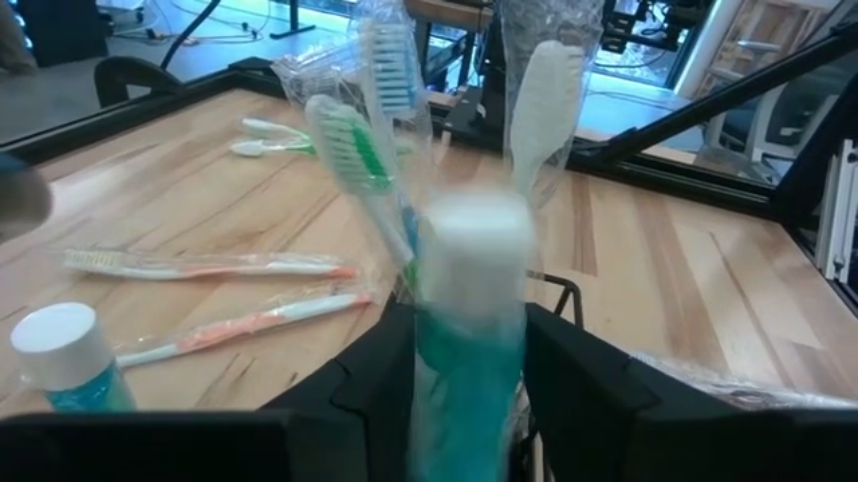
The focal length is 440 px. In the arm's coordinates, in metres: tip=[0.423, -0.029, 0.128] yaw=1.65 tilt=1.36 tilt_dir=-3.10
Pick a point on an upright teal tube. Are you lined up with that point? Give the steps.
Upright teal tube: at (467, 351)
Spot straight below the gripper: (471, 320)
Offset right in the image ≈ -0.003 m
Offset up in the image ≈ -0.014 m
Image right, in the arm's axes = (cos(yaw), sin(yaw)) = (cos(1.65), sin(1.65)) = (-0.079, 0.997)
Image up, in the arm's axes = (-sin(yaw), cos(yaw)) = (-0.997, -0.079)
Move = offset right × image right + offset up × image up = -0.003 × (-0.079, 0.997) + (-0.014) × (-0.997, -0.079) = (0.014, -0.002) m
Goal = tip + move = (0.423, -0.029) + (0.014, -0.002) = (0.437, -0.031) m
Distance to move = √(0.014² + (-0.002)²) = 0.014 m
Lined up (within 0.02 m)? 0.014 < 0.02, so yes
